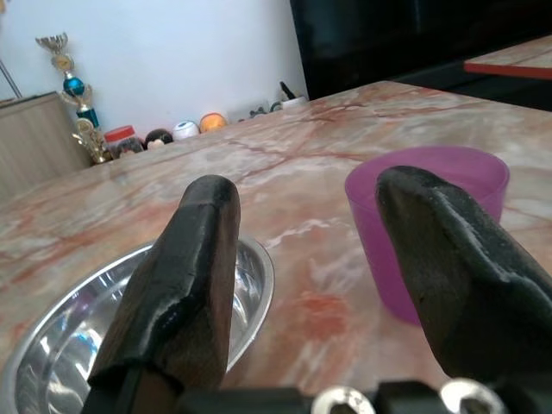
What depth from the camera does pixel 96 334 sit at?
212 millimetres

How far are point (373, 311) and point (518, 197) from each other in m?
0.158

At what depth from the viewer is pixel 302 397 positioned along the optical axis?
0.051m

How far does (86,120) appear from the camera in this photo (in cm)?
128.1

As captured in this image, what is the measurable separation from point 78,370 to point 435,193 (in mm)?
207

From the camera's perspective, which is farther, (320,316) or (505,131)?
(505,131)

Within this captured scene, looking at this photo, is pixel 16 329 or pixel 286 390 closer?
pixel 286 390

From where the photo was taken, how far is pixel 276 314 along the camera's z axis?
0.703 ft

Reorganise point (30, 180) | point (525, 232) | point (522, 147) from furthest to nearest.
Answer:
point (30, 180) → point (522, 147) → point (525, 232)

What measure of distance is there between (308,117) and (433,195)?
0.643 meters

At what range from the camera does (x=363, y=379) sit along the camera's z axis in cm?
16.0

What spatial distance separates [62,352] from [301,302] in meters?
0.141

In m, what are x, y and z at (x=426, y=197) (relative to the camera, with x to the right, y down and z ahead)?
(0.033, -0.001, 0.074)

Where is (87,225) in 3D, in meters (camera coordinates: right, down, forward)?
(-0.244, 0.027, 0.454)

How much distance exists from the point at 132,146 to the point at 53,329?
1118 mm

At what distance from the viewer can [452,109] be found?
49.4 cm

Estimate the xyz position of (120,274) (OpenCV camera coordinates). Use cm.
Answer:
(-10.6, 4.8, 23.9)

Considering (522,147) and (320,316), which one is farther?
(522,147)

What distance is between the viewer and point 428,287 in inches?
2.91

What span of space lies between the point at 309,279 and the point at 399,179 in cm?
15.8

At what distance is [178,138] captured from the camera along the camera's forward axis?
1371 mm

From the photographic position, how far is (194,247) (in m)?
0.062

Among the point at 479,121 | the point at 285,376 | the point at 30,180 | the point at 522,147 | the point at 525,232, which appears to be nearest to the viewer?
the point at 285,376
